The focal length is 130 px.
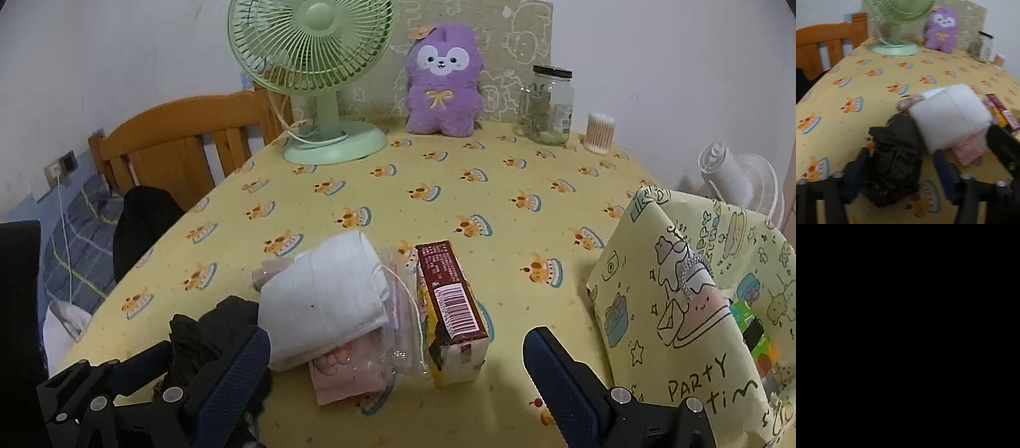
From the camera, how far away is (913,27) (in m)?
0.51

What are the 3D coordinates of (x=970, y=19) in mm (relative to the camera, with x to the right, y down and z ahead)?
(306, -443, 447)

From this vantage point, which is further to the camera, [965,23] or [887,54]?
[965,23]

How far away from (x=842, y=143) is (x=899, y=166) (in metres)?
0.08

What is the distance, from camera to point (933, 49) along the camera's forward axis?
477 millimetres

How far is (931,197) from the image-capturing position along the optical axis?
10.5cm

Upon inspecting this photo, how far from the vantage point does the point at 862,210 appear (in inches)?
3.46

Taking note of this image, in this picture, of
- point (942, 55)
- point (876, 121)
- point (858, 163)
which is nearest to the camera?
point (858, 163)

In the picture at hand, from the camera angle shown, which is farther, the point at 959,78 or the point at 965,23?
the point at 965,23

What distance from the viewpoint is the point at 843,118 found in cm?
16.7

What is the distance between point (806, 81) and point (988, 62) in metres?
0.99

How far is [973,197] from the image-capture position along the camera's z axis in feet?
0.17

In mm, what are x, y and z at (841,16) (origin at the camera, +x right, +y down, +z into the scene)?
(-319, -478, 441)

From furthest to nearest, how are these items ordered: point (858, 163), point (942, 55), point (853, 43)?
point (853, 43)
point (942, 55)
point (858, 163)

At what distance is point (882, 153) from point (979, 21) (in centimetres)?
70.0

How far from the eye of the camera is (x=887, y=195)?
86mm

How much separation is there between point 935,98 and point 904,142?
0.253 ft

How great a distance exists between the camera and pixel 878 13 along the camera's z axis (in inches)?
9.74

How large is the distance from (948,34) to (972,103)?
41.8cm

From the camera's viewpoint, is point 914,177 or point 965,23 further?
point 965,23

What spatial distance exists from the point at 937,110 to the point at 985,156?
9.4 cm

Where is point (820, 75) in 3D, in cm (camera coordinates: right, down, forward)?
(-53.1, -22.8, 63.5)

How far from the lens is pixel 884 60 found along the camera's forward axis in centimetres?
33.6
